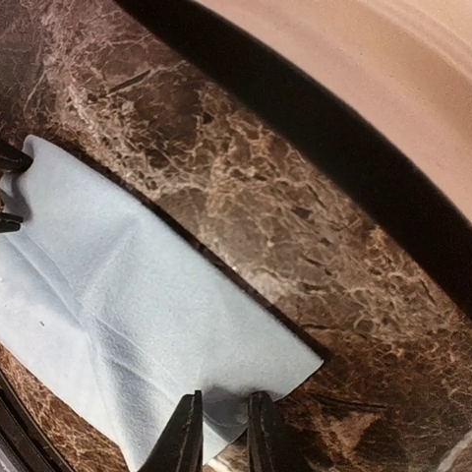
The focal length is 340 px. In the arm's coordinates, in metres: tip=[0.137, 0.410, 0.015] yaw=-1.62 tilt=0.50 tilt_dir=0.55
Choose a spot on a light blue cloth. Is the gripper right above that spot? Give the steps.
Light blue cloth: pixel (105, 304)
Spot straight below the gripper: (229, 400)
Error right in the image ≈ -0.041 m
Error up in the image ≈ 0.029 m
Image right, in the arm's axes = (cos(yaw), sin(yaw)) = (cos(-1.62), sin(-1.62)) = (-0.049, -0.999)
Image up, in the arm's axes = (-sin(yaw), cos(yaw)) = (0.999, -0.049)
Move = error right × image right + error up × image up = -0.041 × (-0.049, -0.999) + 0.029 × (0.999, -0.049) = (0.031, 0.040) m
Target = tip + move = (0.137, 0.410) + (0.031, 0.040) = (0.168, 0.450) m
Length of the move = √(0.031² + 0.040²) = 0.051 m
Lined up (within 0.02 m)? 0.051 ≥ 0.02, so no
